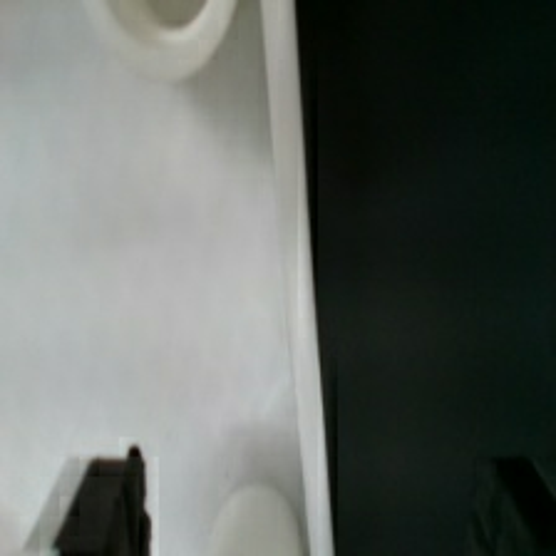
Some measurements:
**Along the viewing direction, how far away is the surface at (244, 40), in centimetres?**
Depth: 10.1 cm.

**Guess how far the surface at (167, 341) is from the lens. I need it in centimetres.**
Its depth is about 11.7 cm.

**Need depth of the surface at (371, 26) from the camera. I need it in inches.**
Somewhere near 4.1 in.

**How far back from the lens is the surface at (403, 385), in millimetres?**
Roughly 128 mm.

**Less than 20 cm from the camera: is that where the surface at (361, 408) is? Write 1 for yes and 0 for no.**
1

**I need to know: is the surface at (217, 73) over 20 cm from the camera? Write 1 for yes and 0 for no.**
0

